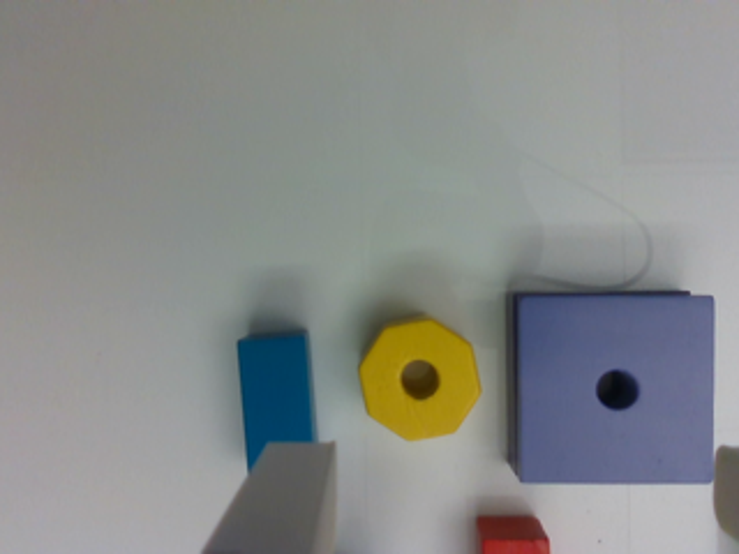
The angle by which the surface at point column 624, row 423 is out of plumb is 90°.
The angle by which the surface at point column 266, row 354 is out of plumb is 88°.
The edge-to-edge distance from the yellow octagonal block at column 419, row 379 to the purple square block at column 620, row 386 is 1.5 centimetres.
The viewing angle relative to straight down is 2°.
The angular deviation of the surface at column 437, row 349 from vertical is 89°.
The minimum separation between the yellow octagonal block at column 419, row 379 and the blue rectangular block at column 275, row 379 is 2.1 centimetres.
